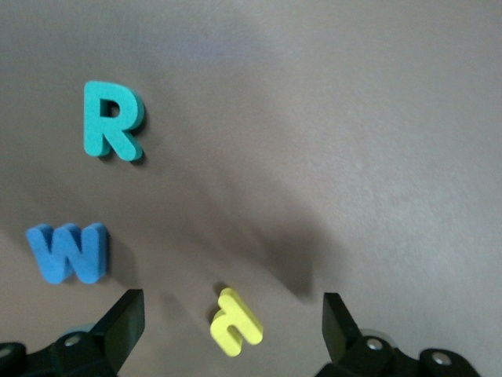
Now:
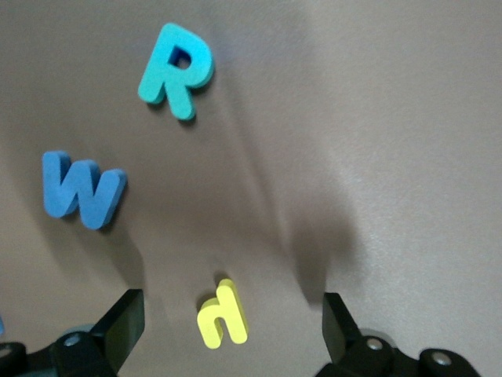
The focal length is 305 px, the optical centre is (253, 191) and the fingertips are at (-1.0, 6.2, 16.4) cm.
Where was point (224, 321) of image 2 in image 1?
[237, 328]
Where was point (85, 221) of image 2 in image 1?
[83, 279]
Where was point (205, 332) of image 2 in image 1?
[222, 342]
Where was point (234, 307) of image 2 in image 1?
[241, 313]
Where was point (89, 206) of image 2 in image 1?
[82, 264]
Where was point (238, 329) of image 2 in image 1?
[252, 333]
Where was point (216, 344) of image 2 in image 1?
[237, 351]
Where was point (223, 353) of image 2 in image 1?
[246, 357]
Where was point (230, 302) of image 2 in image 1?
[236, 309]
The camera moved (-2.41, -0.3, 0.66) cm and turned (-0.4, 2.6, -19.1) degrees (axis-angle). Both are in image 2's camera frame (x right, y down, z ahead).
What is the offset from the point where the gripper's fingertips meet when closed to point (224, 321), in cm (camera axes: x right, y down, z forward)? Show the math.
Match in image 1: (237, 328)
Lens distortion: small
Without the rotation = (237, 328) rotated by (0.4, -2.6, 19.1) degrees = (180, 311)
Shift in x = 180 - 224 = -44 px
Pixels from centre = 180 - 253 = -73 px
Depth = (focal length * move right - pixels from centre * move ahead) / shift = (305 * (-2.41) - (-73) * 0.66) / (-44) = (-735.05 - (-48.18)) / (-44) = -686.87 / (-44) = 15.6 cm
Right of the camera = (x - centre x) * depth / focal length = (224 - 253) * 15.6 / 305 = -1.5 cm
Down from the camera = (y - centre y) * depth / focal length = (321 - 191) * 15.6 / 305 = 6.6 cm
Offset = (right, down, depth) - fingertips = (-1.5, 6.6, 15.6) - (-1.0, 6.2, 16.4) = (-0.5, 0.4, -0.8) cm
Between the fingers? yes
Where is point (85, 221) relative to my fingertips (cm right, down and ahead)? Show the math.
Match in image 1: (83, 279)
Lens distortion: small
Without the rotation = (83, 279) rotated by (0.4, -2.6, 19.1) degrees = (45, 215)
Shift in x = 45 - 85 = -40 px
Pixels from centre = 45 - 253 = -208 px
Depth = (focal length * move right - pixels from centre * move ahead) / shift = (305 * (-2.41) - (-208) * 0.66) / (-40) = (-735.05 - (-137.28)) / (-40) = -597.77 / (-40) = 14.9 cm
Right of the camera = (x - centre x) * depth / focal length = (85 - 253) * 14.9 / 305 = -8.2 cm
Down from the camera = (y - centre y) * depth / focal length = (221 - 191) * 14.9 / 305 = 1.5 cm
Offset = (right, down, depth) - fingertips = (-8.2, 1.5, 14.9) - (-1.0, 6.2, 16.4) = (-7.2, -4.7, -1.5) cm
Between the fingers? no
